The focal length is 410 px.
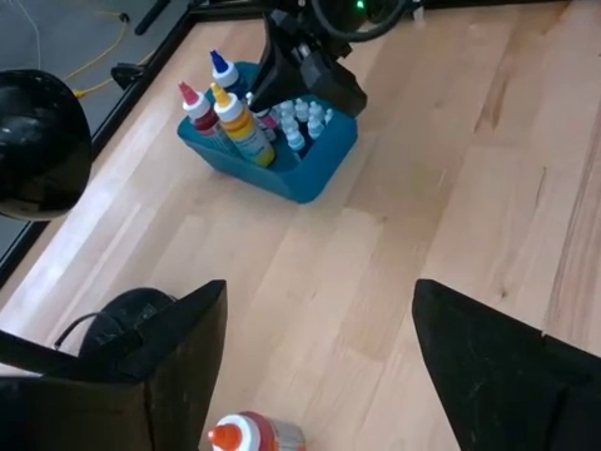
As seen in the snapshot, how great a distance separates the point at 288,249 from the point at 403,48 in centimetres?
29.5

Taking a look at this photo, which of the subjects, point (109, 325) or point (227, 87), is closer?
point (109, 325)

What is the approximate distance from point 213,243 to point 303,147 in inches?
5.77

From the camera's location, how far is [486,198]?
1.225 feet

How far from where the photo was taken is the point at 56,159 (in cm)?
30.5

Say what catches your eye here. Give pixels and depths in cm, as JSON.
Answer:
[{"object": "orange-red bottle", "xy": [249, 434], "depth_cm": 24.3}]

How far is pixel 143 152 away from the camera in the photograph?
0.582 metres

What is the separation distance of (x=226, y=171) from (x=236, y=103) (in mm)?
101

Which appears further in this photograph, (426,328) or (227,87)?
(227,87)

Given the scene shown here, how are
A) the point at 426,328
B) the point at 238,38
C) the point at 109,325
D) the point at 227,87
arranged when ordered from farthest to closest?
1. the point at 238,38
2. the point at 227,87
3. the point at 109,325
4. the point at 426,328

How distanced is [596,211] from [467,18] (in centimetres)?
28.7

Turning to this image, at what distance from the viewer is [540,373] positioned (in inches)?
2.47

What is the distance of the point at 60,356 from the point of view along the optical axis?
0.326 meters

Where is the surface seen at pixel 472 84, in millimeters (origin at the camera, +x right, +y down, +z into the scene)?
(182, -149, 444)

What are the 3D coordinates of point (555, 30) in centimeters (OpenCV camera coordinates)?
(26.6, -20.4, 44.5)

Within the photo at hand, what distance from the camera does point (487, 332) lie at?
0.253ft

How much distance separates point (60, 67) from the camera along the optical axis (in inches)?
113.19

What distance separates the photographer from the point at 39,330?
1.541 feet
